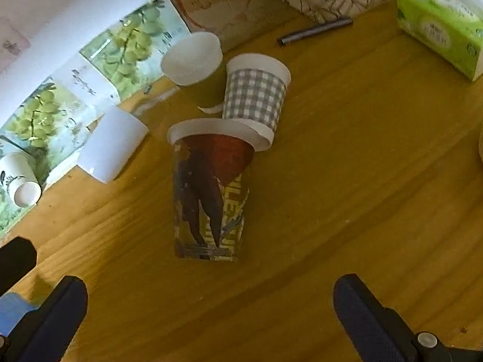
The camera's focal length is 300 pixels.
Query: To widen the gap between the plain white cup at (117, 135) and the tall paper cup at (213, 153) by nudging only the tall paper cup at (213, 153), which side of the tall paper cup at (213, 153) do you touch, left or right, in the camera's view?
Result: Left
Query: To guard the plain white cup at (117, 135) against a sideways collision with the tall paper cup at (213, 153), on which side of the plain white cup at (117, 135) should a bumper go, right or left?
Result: Right
